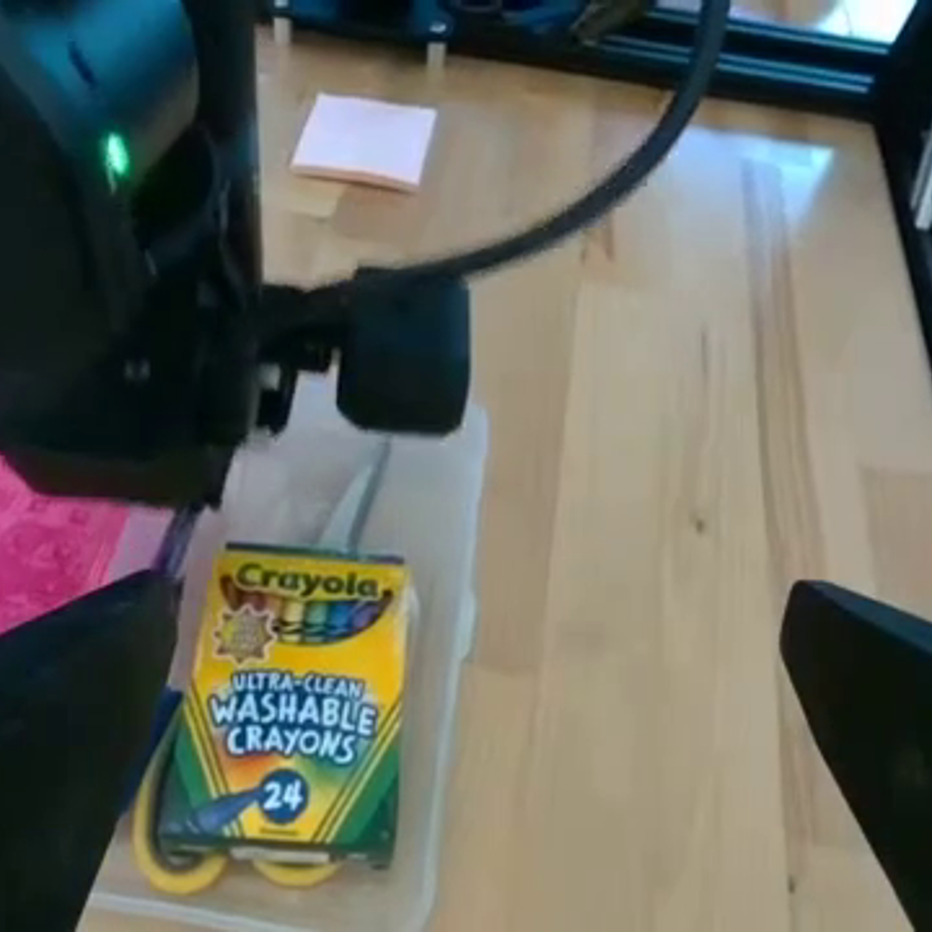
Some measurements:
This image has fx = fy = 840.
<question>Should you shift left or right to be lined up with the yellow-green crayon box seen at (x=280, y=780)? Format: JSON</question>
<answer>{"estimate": "left"}</answer>
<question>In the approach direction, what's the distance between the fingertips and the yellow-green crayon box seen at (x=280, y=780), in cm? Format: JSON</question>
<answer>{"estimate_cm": 11.6}</answer>
